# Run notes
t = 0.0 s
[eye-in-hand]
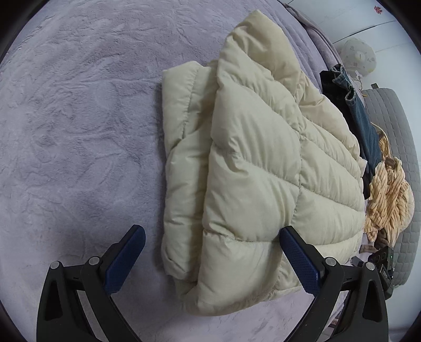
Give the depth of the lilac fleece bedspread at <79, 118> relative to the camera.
roughly 84 millimeters
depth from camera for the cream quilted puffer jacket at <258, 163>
roughly 91 millimeters
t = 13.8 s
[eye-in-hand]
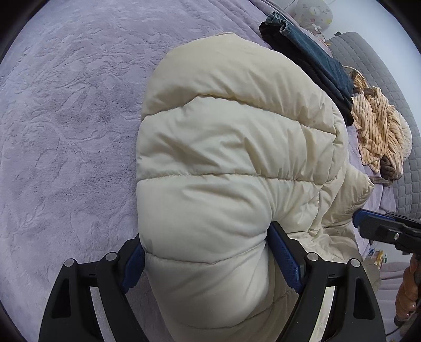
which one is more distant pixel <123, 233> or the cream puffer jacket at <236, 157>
pixel <123, 233>
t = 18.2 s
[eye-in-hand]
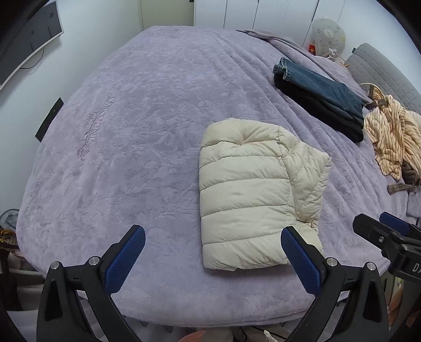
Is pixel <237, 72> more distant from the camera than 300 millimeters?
yes
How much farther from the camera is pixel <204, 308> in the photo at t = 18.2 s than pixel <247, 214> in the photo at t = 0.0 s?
145 millimeters
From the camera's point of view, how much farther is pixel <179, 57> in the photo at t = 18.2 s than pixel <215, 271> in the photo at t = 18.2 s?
roughly 339 millimeters
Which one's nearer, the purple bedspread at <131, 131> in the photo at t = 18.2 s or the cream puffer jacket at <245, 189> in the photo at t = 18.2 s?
the cream puffer jacket
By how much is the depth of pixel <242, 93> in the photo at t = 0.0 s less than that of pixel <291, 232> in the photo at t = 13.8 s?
30 millimeters
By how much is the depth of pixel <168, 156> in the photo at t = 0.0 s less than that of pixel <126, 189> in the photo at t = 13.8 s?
29 millimeters
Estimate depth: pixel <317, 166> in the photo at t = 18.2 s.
roughly 239 millimeters
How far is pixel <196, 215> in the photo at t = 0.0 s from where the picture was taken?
roughly 96 millimeters
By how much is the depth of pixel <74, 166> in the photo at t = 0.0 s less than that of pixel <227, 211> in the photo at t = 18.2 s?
162 millimeters
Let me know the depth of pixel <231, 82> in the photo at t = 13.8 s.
roughly 80 millimeters
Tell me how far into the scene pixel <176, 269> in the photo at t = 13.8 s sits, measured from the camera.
roughly 78 millimeters
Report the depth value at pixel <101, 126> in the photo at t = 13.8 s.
roughly 134 millimeters
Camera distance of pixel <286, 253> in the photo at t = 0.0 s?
roughly 91 millimeters
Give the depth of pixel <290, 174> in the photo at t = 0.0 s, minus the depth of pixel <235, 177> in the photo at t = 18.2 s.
-160 millimeters
